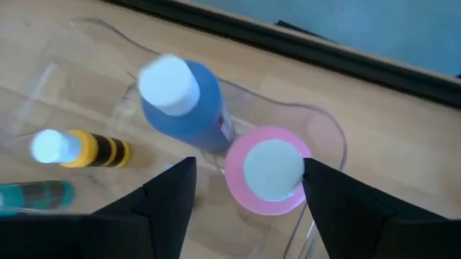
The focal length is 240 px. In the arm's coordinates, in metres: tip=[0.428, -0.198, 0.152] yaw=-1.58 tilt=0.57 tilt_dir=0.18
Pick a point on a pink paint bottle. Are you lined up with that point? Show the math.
Pink paint bottle: at (272, 172)
Where the gripper would land: (252, 167)
Error right in the picture ≈ 0.009 m
Error up in the picture ≈ -0.002 m
Picture right, in the arm's axes = (cos(yaw), sin(yaw)) = (cos(-1.58), sin(-1.58)) = (-0.009, -1.000)
Picture up, in the arm's axes = (-sin(yaw), cos(yaw)) = (1.000, -0.009)
Move = error right × picture right + error up × picture up = 0.009 × (-0.009, -1.000) + (-0.002) × (1.000, -0.009) = (-0.002, -0.009) m
Goal = tip + move = (0.428, -0.198) + (-0.002, -0.009) = (0.426, -0.207) m
Length of the move = √((-0.002)² + (-0.009)²) = 0.009 m
Lined up (within 0.02 m)? 0.009 < 0.02, so yes
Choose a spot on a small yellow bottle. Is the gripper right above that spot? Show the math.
Small yellow bottle: at (92, 149)
Where the gripper would land: (252, 167)
Error right in the picture ≈ -0.148 m
Error up in the picture ≈ 0.020 m
Picture right, in the arm's axes = (cos(yaw), sin(yaw)) = (cos(-1.58), sin(-1.58)) = (-0.009, -1.000)
Picture up, in the arm's axes = (-sin(yaw), cos(yaw)) = (1.000, -0.009)
Move = error right × picture right + error up × picture up = -0.148 × (-0.009, -1.000) + 0.020 × (1.000, -0.009) = (0.021, 0.148) m
Goal = tip + move = (0.428, -0.198) + (0.021, 0.148) = (0.449, -0.050) m
Length of the move = √(0.021² + 0.148²) = 0.149 m
Lined up (within 0.02 m)? 0.149 ≥ 0.02, so no
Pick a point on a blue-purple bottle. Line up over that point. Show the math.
Blue-purple bottle: at (189, 108)
Where the gripper would land: (252, 167)
Error right in the picture ≈ -0.034 m
Error up in the picture ≈ 0.033 m
Picture right, in the arm's axes = (cos(yaw), sin(yaw)) = (cos(-1.58), sin(-1.58)) = (-0.009, -1.000)
Picture up, in the arm's axes = (-sin(yaw), cos(yaw)) = (1.000, -0.009)
Move = error right × picture right + error up × picture up = -0.034 × (-0.009, -1.000) + 0.033 × (1.000, -0.009) = (0.033, 0.034) m
Goal = tip + move = (0.428, -0.198) + (0.033, 0.034) = (0.461, -0.164) m
Length of the move = √(0.033² + 0.034²) = 0.047 m
Lined up before the move (within 0.02 m)? 0.047 ≥ 0.02, so no
